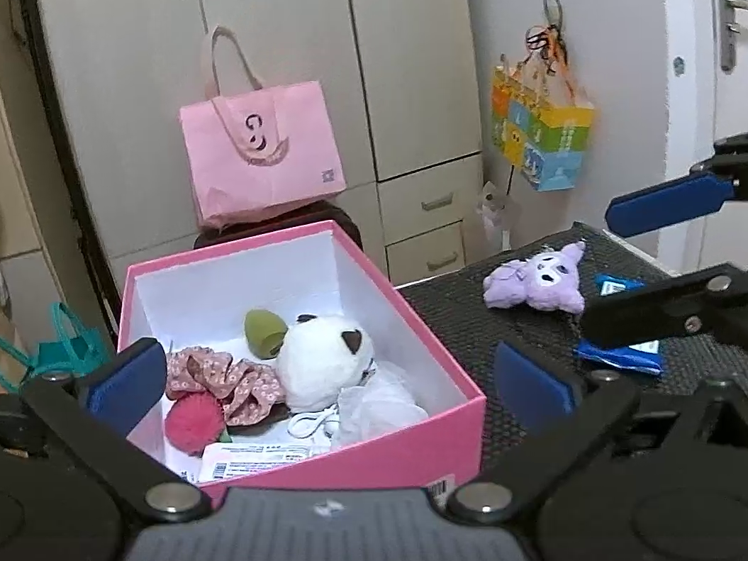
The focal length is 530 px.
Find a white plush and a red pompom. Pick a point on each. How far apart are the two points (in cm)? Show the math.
White plush: at (325, 364), depth ≈ 39.3 cm
Red pompom: at (192, 421), depth ≈ 36.7 cm
Difference across the image ≈ 10.7 cm
Depth difference = 39.3 - 36.7 = 2.6 cm
Total distance = √(difference across the image² + depth difference²) = √(10.7² + 2.6²) = 11.0 cm
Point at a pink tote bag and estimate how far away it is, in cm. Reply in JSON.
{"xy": [261, 152], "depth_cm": 109.7}
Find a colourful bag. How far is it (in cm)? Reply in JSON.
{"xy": [541, 130], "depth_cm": 101.4}
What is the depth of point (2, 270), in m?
1.171
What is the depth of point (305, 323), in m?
0.416
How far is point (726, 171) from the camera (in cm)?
16.7
